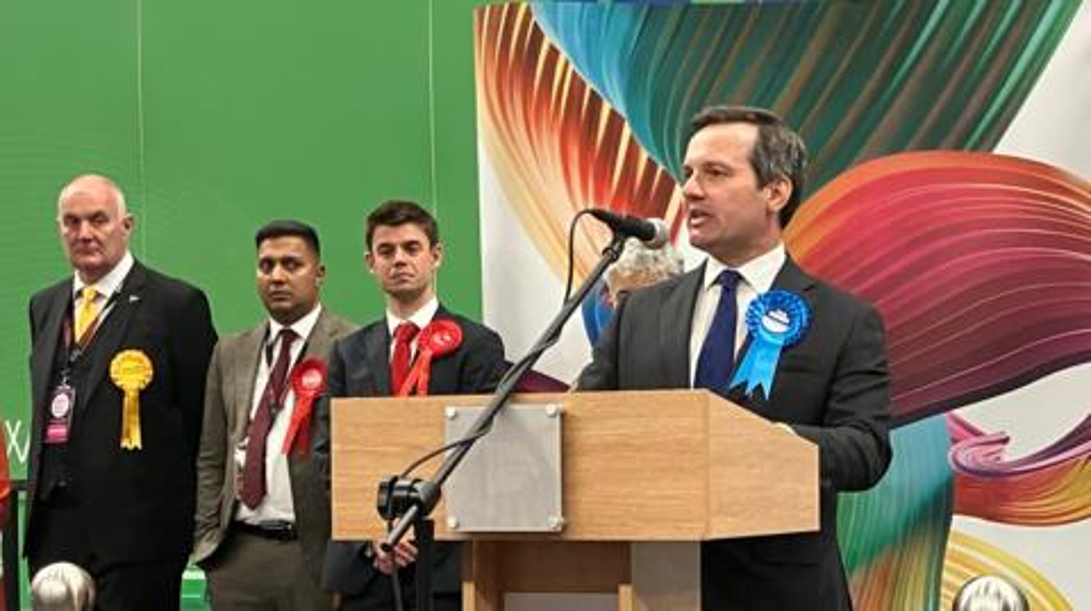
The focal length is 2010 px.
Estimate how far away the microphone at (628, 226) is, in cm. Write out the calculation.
Edges: (587, 213), (668, 228)
Physical size across the view ~ 11.9 cm
Apparent size = sqrt((668 - 587)**2 + (228 - 213)**2) = 82 px
Depth = focal length * physical size / apparent size = 2010 * 11.9 / 82 = 291.7 cm
